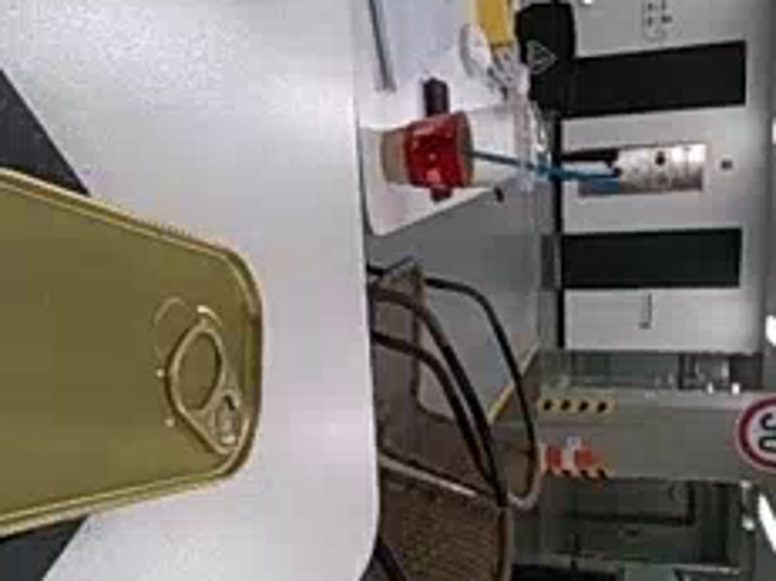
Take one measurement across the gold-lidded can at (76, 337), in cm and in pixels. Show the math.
Actual size ≈ 5.7 cm
Opposite edges: (73, 517), (80, 195)
Size in pixels = sqrt((80 - 73)^2 + (517 - 195)^2) = 322 px
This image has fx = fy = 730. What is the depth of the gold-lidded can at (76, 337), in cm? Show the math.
Distance = focal length * actual size / size in pixels = 730 * 5.7 / 322 = 12.9 cm
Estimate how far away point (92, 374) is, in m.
0.136
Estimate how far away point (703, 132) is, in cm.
860.5
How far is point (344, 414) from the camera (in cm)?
39.0
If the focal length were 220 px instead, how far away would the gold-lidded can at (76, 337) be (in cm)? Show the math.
Distance = focal length * actual size / size in pixels = 220 * 5.7 / 322 = 3.9 cm
